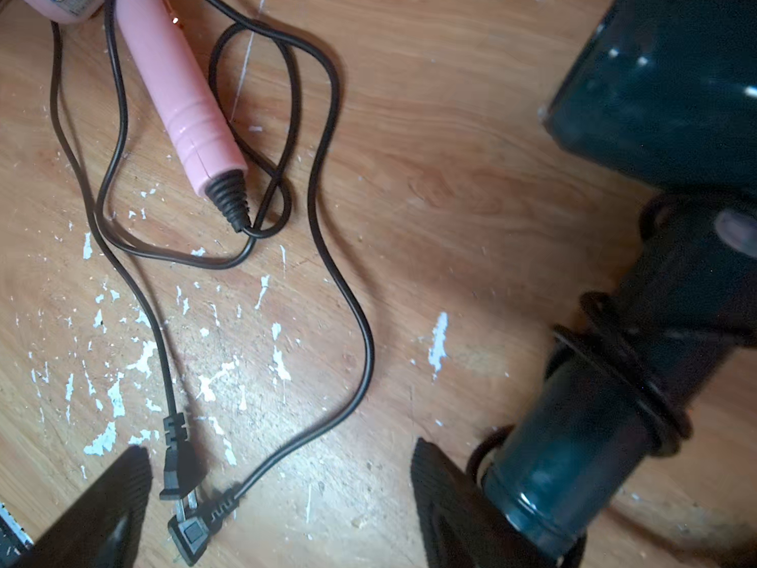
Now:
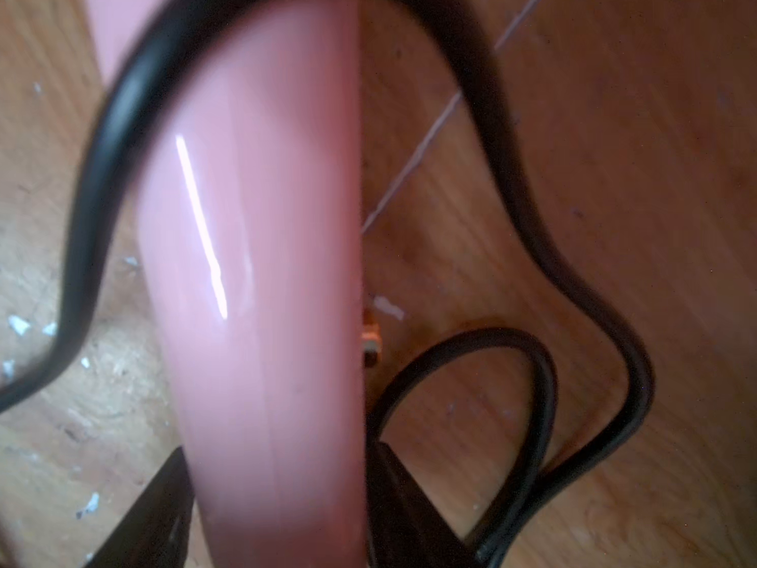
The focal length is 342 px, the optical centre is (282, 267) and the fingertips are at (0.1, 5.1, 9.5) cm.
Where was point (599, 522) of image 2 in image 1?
[423, 189]
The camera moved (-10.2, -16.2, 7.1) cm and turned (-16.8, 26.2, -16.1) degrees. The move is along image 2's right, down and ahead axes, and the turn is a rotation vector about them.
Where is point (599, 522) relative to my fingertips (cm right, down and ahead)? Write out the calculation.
Same point in image 1: (423, 189)
Lens distortion: small
With the camera's turn undone = (423, 189) rotated by (16.8, -26.2, 16.1) degrees = (296, 108)
Disparity in y = 108 − 522 = -414 px
Pixels from centre = 108 − 267 = -159 px
Depth = (focal length × move down − pixels from centre × move ahead) / disparity = (342 × (-16.2) − (-159) × 7.1) / (-414) = (-5540.4 − (-1128.9)) / (-414) = -4411.5 / (-414) = 10.7 cm
Right of the camera ≈ 9.9 cm
Down from the camera ≈ 7.4 cm
Offset = (right, down, depth) − fingertips = (9.9, 7.4, 10.7) − (0.1, 5.1, 9.5) = (9.8, 2.3, 1.2) cm
Would closing now pinch that exact spot? no
